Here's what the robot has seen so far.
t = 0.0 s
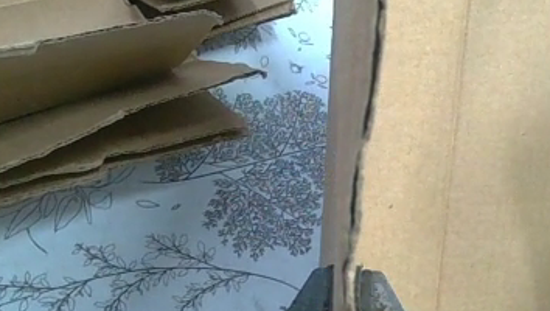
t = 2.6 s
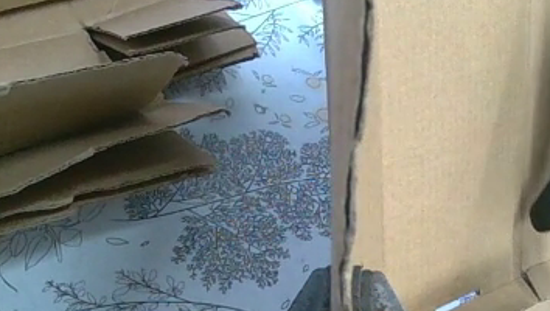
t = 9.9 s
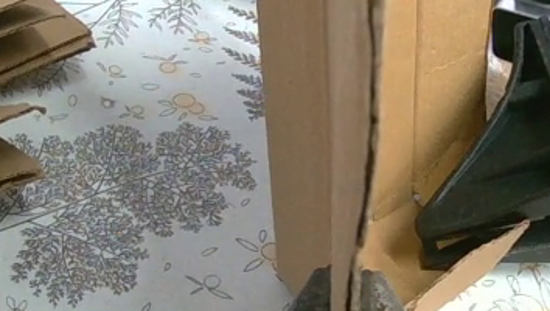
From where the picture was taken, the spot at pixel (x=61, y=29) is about 33 cm away.
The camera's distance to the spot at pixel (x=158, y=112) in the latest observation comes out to 34 cm.
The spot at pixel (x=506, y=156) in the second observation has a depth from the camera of 27 cm.
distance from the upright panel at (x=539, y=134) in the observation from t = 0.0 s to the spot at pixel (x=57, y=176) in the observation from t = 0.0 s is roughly 17 cm
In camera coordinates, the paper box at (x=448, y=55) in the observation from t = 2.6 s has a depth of 24 cm.
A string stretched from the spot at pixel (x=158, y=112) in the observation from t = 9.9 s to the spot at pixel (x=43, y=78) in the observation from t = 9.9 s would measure 6 cm.
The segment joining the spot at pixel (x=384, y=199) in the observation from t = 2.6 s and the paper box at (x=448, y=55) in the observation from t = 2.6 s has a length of 6 cm.
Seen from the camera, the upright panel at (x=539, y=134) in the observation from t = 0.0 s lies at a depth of 24 cm.
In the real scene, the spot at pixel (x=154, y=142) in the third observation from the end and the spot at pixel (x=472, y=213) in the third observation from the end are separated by 12 cm, point to point.
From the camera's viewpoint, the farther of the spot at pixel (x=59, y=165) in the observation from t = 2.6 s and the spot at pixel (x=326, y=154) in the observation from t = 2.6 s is the spot at pixel (x=326, y=154) in the observation from t = 2.6 s.
